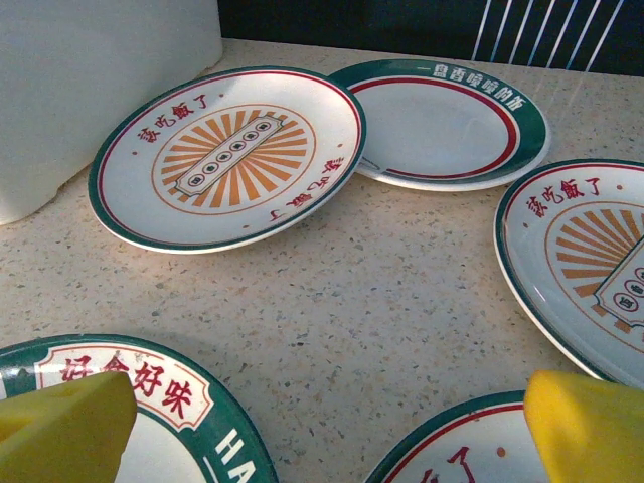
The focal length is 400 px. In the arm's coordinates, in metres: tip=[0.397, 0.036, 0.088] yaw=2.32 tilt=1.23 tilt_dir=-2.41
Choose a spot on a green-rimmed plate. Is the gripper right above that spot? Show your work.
Green-rimmed plate: at (151, 413)
Spot straight below the gripper: (322, 477)
Gap right in the picture ≈ -0.067 m
Gap up in the picture ≈ 0.019 m
Picture right, in the arm's axes = (cos(yaw), sin(yaw)) = (cos(2.32), sin(2.32)) = (-0.681, 0.732)
Picture up, in the arm's axes = (-sin(yaw), cos(yaw)) = (-0.732, -0.681)
Move = gap right · picture right + gap up · picture up = -0.067 · (-0.681, 0.732) + 0.019 · (-0.732, -0.681) = (0.032, -0.062) m
Target = tip + move = (0.397, 0.036) + (0.032, -0.062) = (0.429, -0.026) m
Length of the move = √(0.032² + (-0.062)²) = 0.070 m
Lined up (within 0.02 m)? 0.070 ≥ 0.02, so no
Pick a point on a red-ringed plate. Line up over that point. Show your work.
Red-ringed plate: at (443, 121)
Spot straight below the gripper: (322, 477)
Gap right in the picture ≈ 0.094 m
Gap up in the picture ≈ 0.245 m
Picture right, in the arm's axes = (cos(yaw), sin(yaw)) = (cos(2.32), sin(2.32)) = (-0.681, 0.732)
Picture up, in the arm's axes = (-sin(yaw), cos(yaw)) = (-0.732, -0.681)
Move = gap right · picture right + gap up · picture up = 0.094 · (-0.681, 0.732) + 0.245 · (-0.732, -0.681) = (-0.243, -0.098) m
Target = tip + move = (0.397, 0.036) + (-0.243, -0.098) = (0.154, -0.062) m
Length of the move = √((-0.243)² + (-0.098)²) = 0.262 m
Lined up before moving (within 0.02 m)? 0.262 ≥ 0.02, so no
